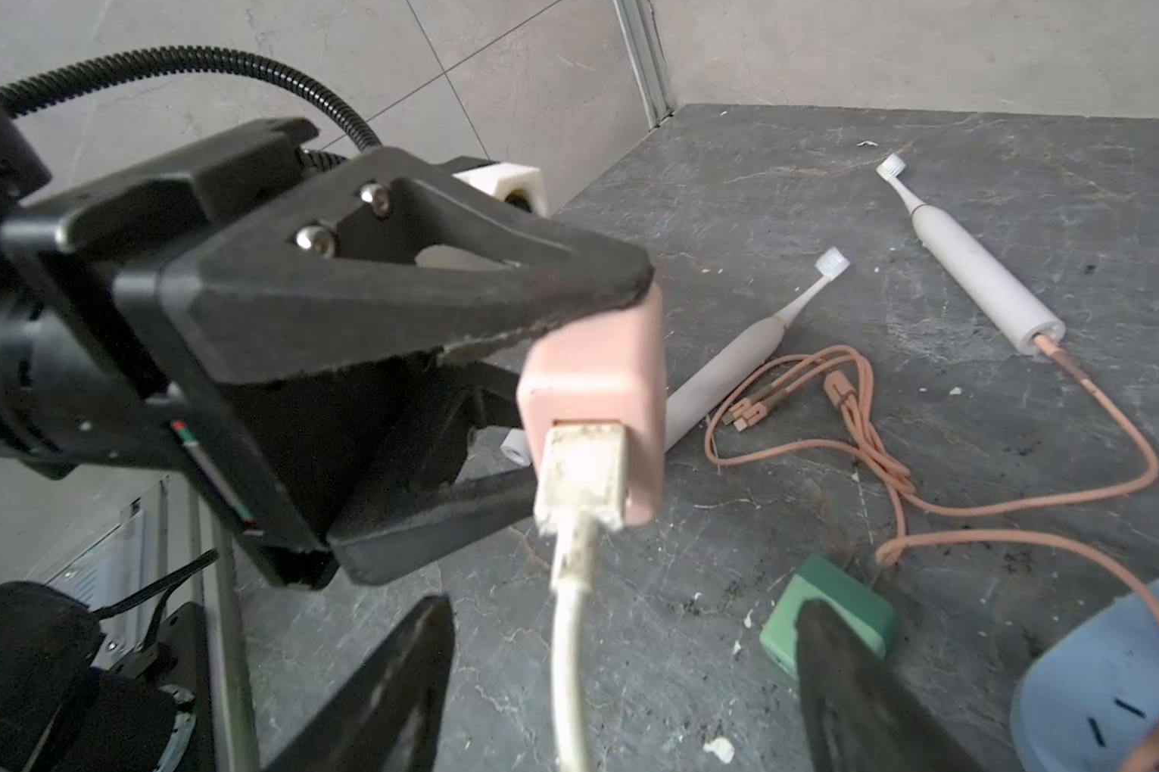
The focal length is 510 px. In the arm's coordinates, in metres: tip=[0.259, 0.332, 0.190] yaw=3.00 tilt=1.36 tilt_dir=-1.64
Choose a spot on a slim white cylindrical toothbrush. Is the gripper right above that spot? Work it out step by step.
Slim white cylindrical toothbrush: at (1007, 302)
Going straight down, the gripper lands at: (633, 620)
Offset right in the image ≈ 0.182 m
Offset up in the image ≈ 0.201 m
Image right, in the arm's axes = (cos(yaw), sin(yaw)) = (cos(3.00), sin(3.00)) = (-0.990, 0.141)
Image up, in the arm's axes = (-sin(yaw), cos(yaw)) = (-0.141, -0.990)
Move = offset right * image right + offset up * image up = 0.182 * (-0.990, 0.141) + 0.201 * (-0.141, -0.990) = (-0.209, -0.173) m
Target = tip + move = (0.259, 0.332) + (-0.209, -0.173) = (0.050, 0.159) m
Distance to move = sqrt((-0.209)^2 + (-0.173)^2) = 0.271 m
Lined up (within 0.02 m)? 0.271 >= 0.02, so no
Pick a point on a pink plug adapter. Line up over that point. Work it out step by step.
Pink plug adapter: at (593, 378)
Going straight down, the gripper lands at: (633, 620)
Offset right in the image ≈ 0.006 m, ignoring height (the point only appears left of the landing spot because of the viewpoint)
Offset up in the image ≈ 0.024 m
Image right, in the arm's axes = (cos(yaw), sin(yaw)) = (cos(3.00), sin(3.00)) = (-0.990, 0.141)
Image up, in the arm's axes = (-sin(yaw), cos(yaw)) = (-0.141, -0.990)
Move = offset right * image right + offset up * image up = 0.006 * (-0.990, 0.141) + 0.024 * (-0.141, -0.990) = (-0.009, -0.023) m
Target = tip + move = (0.259, 0.332) + (-0.009, -0.023) = (0.250, 0.309) m
Distance to move = sqrt((-0.009)^2 + (-0.023)^2) = 0.025 m
Lined up to begin with (within 0.02 m)? 0.025 >= 0.02, so no
